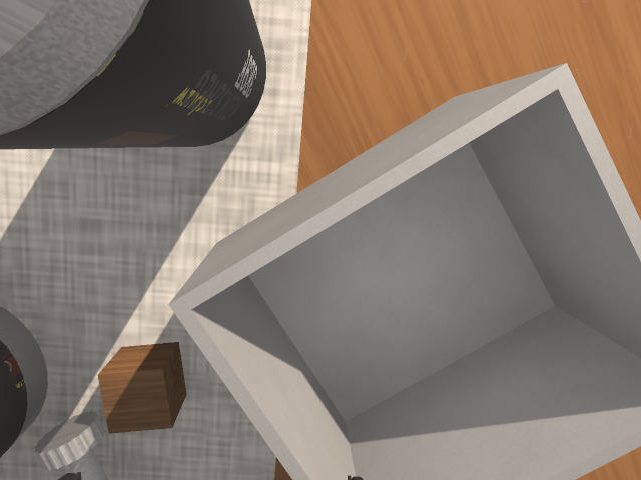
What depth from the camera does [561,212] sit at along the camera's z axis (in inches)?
5.30

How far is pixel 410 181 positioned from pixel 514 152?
0.133 ft

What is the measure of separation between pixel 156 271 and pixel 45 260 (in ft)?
0.14

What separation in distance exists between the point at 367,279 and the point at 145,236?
0.09m

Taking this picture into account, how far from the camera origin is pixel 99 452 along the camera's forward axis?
19.1 centimetres

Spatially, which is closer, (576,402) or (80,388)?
(576,402)

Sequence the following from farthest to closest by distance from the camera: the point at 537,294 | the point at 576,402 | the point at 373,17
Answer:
the point at 537,294 > the point at 373,17 > the point at 576,402

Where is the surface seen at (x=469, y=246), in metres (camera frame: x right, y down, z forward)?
(0.056, 0.002, 0.179)

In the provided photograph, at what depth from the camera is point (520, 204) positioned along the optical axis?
159 millimetres

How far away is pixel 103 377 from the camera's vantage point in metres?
0.16

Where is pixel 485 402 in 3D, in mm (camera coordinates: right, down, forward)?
(55, 55, 159)

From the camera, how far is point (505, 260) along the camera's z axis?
0.18 m

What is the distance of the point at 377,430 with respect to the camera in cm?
17.5

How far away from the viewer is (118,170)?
16.8 centimetres

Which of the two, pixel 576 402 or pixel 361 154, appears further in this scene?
pixel 361 154

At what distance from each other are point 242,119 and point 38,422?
0.15m

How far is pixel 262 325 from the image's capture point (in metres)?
0.16
